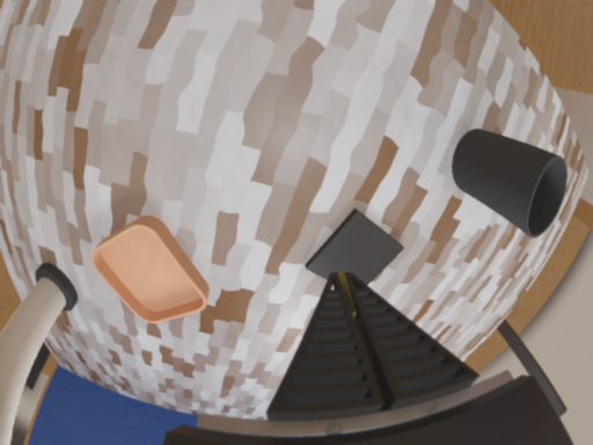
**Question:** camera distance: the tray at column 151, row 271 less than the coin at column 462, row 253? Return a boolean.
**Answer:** true

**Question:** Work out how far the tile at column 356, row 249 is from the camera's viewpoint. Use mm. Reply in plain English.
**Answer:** The camera is 260 millimetres from the tile at column 356, row 249.

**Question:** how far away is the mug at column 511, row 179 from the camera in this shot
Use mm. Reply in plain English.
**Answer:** Roughly 150 millimetres.

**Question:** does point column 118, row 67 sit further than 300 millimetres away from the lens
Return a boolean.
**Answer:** false

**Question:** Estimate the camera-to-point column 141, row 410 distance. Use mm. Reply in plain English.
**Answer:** Maybe 438 millimetres.

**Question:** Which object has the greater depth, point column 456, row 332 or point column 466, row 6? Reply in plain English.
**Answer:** Point column 456, row 332 is deeper.

